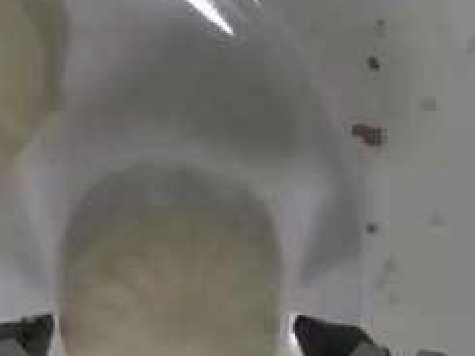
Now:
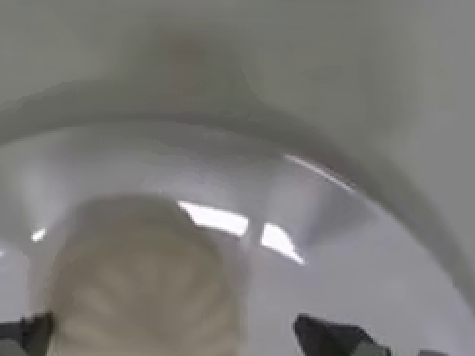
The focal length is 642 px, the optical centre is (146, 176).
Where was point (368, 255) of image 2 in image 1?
[206, 14]
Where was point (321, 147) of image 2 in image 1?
out of view
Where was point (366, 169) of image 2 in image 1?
out of view
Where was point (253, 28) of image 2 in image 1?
out of view
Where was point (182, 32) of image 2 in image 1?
out of view
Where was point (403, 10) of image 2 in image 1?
out of view
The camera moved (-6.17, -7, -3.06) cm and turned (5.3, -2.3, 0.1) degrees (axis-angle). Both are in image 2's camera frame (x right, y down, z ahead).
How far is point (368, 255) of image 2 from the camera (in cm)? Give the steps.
In image 1: (206, 14)
Lens distortion: small
With the camera's turn undone = (206, 14) rotated by (-5.3, 2.3, -0.1) degrees = (231, 75)
Disparity in y = 75 − 255 = -180 px
Pixels from centre = 75 − 176 = -101 px
Depth = (focal length × move down − pixels from centre × move ahead) ÷ disparity = (642 × (-7) − (-101) × (-3.06)) ÷ (-180) = (-4494 − 309.06) ÷ (-180) = -4803.06 ÷ (-180) = 26.7 cm
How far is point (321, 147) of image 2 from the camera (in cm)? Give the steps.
In image 1: out of view, so can't triangulate
Depth ≈ 28.1 cm
